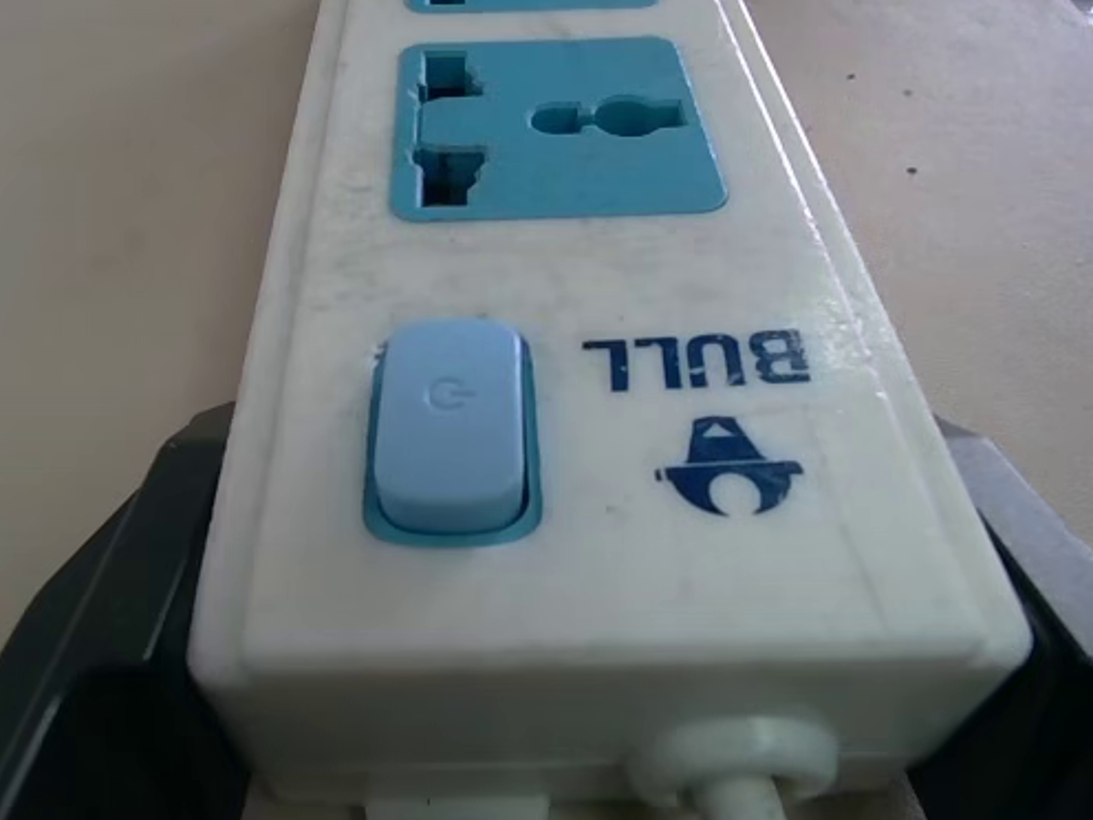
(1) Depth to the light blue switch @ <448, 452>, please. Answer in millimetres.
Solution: 62mm
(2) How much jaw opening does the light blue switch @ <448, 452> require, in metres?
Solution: 0.011m
